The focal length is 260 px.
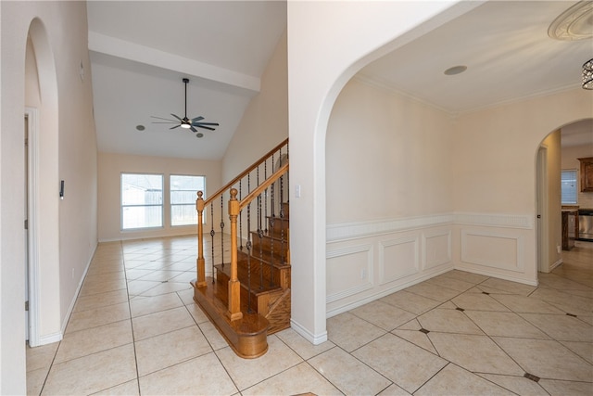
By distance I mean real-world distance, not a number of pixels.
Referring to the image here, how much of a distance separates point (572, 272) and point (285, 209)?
4741 millimetres

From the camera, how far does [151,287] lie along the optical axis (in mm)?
3562

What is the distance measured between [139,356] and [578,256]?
7619 millimetres

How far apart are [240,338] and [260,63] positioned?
17.9 feet

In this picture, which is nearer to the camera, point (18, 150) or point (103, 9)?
point (18, 150)

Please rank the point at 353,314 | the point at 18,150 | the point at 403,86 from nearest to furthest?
the point at 18,150 → the point at 353,314 → the point at 403,86

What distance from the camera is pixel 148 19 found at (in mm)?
4199

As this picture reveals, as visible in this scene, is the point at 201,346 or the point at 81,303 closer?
the point at 201,346

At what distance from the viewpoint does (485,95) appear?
3641mm

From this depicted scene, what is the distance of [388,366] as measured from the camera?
1.91 m

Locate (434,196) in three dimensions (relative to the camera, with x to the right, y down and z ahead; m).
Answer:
(2.15, -0.03, 4.02)

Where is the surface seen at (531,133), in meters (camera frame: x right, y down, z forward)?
(3.36, -0.93, 3.67)

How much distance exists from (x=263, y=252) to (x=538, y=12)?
10.8 feet

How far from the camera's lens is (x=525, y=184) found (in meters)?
3.70

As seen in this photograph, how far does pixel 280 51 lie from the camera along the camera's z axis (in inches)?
208

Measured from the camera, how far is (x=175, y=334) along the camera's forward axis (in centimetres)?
236

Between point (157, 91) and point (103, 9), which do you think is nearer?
point (103, 9)

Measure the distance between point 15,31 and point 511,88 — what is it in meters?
4.86

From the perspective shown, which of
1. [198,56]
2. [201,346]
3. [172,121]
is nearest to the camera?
[201,346]

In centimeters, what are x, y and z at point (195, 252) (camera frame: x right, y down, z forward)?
(-225, 122, 575)

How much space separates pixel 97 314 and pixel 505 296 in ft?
15.6

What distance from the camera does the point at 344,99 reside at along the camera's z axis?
290 cm

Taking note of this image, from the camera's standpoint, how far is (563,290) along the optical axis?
337 centimetres
